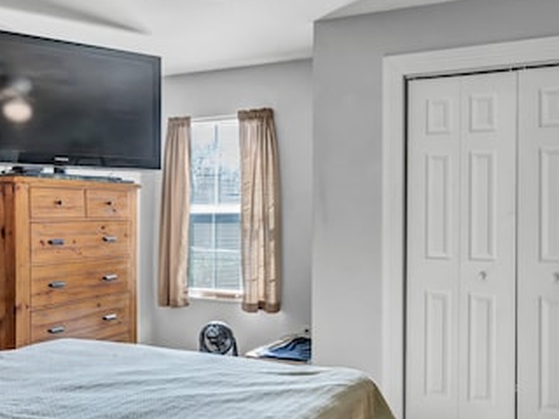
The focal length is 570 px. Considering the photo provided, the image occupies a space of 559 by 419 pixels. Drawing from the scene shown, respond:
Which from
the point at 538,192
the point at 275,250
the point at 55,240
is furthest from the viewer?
the point at 275,250

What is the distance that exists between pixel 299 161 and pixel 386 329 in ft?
5.47

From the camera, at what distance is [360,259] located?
3431 mm

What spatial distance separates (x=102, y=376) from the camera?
1.77 metres

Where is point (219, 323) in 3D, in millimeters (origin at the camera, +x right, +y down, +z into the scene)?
(-429, 836, 4149)

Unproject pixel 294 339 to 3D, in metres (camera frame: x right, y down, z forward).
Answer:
(0.11, 0.95, 4.11)

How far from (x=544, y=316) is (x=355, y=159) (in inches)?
55.0

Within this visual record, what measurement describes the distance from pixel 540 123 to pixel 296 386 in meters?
2.14

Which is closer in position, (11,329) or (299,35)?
(11,329)

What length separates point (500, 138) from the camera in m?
3.08

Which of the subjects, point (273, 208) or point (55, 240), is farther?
point (273, 208)

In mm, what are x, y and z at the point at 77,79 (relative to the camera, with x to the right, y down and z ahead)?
(-1267, -818, 3756)

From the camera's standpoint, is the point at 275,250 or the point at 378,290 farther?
the point at 275,250

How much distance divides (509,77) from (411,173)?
2.45 feet

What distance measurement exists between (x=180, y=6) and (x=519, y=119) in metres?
2.06

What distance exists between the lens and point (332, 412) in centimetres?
149

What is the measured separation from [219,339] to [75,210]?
133cm

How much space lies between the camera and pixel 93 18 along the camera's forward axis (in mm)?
3780

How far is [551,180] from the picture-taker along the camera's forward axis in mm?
2933

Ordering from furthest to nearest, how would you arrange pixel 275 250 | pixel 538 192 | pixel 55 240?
pixel 275 250
pixel 55 240
pixel 538 192

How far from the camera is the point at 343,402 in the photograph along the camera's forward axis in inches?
61.6

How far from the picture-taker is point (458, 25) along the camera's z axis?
3198 millimetres

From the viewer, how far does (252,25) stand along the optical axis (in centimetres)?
379
